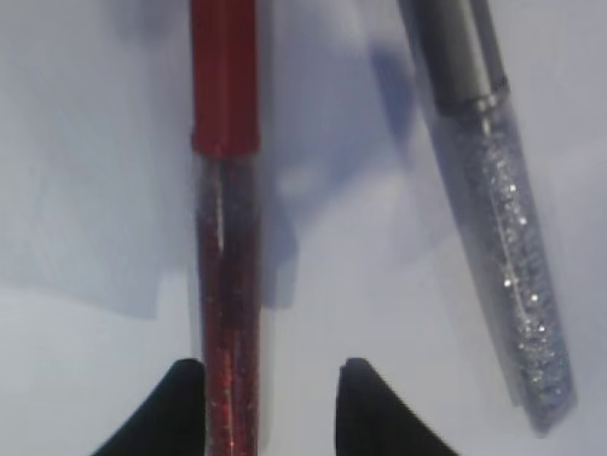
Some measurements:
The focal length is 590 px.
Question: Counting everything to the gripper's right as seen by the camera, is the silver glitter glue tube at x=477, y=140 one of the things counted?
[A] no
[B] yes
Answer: B

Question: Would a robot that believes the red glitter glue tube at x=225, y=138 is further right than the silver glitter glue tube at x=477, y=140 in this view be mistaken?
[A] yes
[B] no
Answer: A

